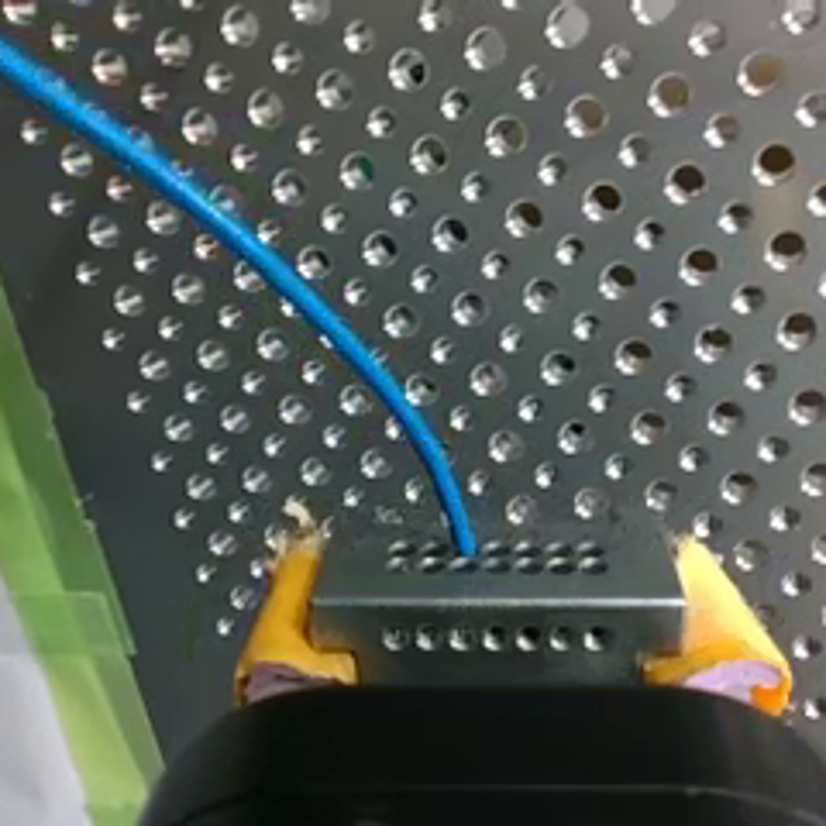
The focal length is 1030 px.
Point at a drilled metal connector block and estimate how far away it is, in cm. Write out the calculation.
Position in the image: (548, 610)
Endpoints: (314, 610), (682, 600)
Size in pixels = √((682 - 314)² + (610 - 600)²) = 368 px
Real size ≈ 3.9 cm
Depth = focal length · real size / size in pixels = 1030 · 3.9 / 368 = 10.9 cm
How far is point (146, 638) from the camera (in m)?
0.354
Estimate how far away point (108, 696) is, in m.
0.370
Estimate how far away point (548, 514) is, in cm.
29.1
